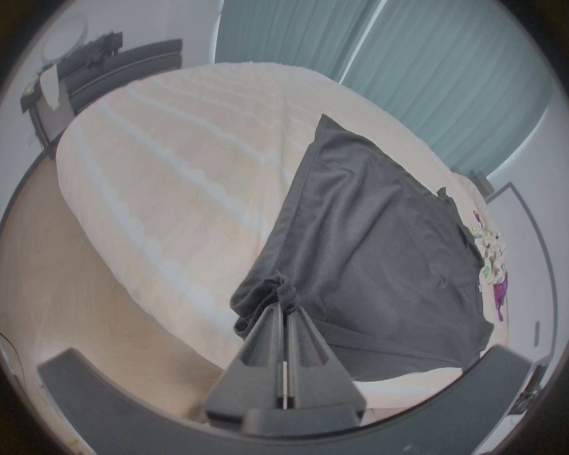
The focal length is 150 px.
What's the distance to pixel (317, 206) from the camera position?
approx. 6.3 inches
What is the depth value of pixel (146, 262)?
approx. 3.8 inches
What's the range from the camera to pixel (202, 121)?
approx. 7.4 inches
